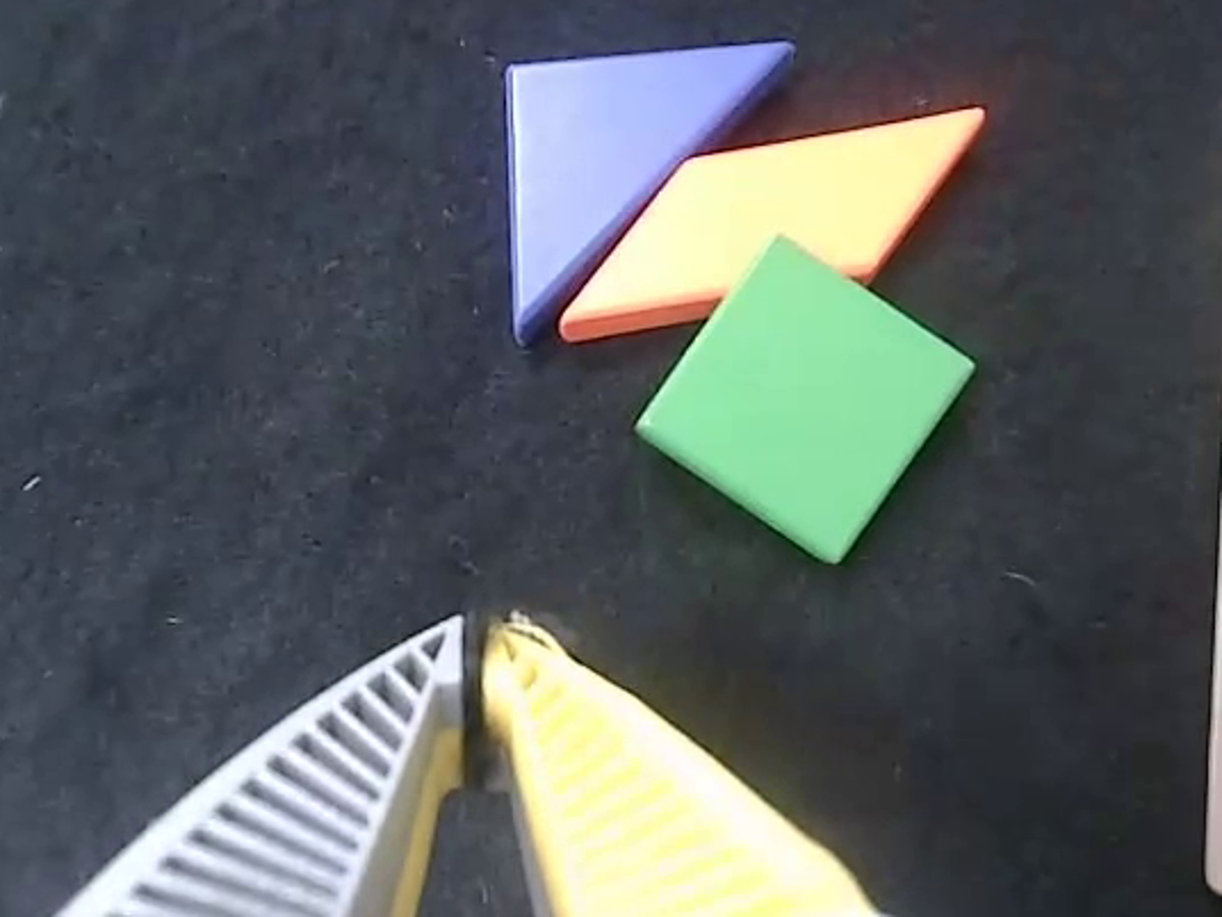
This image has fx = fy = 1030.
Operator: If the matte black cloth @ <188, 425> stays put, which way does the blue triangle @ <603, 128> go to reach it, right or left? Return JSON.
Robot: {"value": "left"}
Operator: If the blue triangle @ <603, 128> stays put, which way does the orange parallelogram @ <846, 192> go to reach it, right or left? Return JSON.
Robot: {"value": "left"}
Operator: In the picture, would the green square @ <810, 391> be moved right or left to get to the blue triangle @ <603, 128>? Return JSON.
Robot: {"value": "left"}
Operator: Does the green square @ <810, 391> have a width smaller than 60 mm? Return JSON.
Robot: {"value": true}
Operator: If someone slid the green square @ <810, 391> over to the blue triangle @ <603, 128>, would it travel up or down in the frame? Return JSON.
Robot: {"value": "up"}
